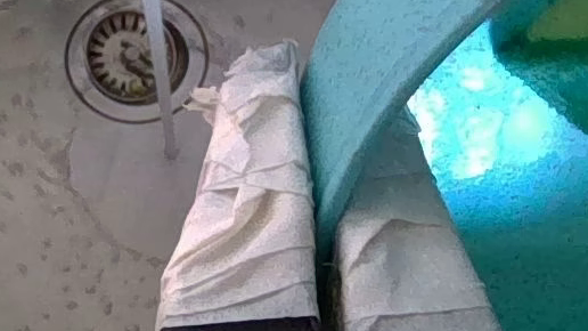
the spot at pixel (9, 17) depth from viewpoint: 0.594 metres
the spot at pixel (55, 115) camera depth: 0.578 metres
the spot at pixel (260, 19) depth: 0.628 metres
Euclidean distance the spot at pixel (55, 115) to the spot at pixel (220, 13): 0.164 metres
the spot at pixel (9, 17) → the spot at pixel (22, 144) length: 0.113 metres
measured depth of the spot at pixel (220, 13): 0.624 metres
